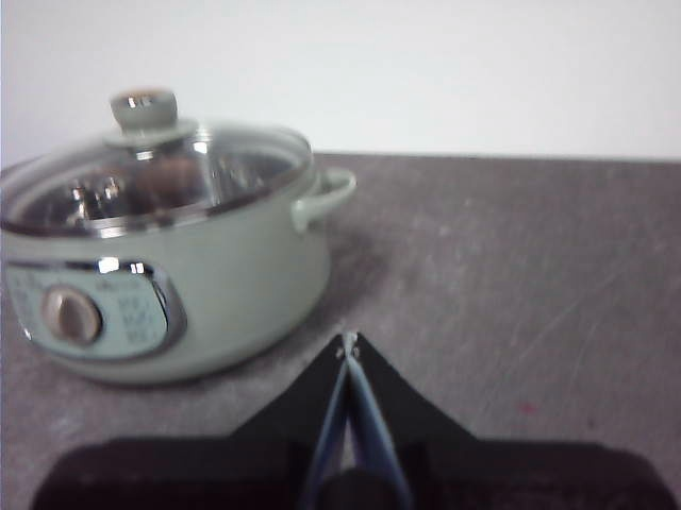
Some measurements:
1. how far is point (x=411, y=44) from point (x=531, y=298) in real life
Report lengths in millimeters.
470 mm
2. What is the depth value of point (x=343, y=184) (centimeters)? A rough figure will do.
38 cm
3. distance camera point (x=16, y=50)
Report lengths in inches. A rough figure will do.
37 in
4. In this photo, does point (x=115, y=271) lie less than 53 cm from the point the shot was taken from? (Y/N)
Y
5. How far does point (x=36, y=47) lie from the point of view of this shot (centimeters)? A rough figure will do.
92 cm
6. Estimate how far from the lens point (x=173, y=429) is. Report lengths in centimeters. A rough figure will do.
32 cm
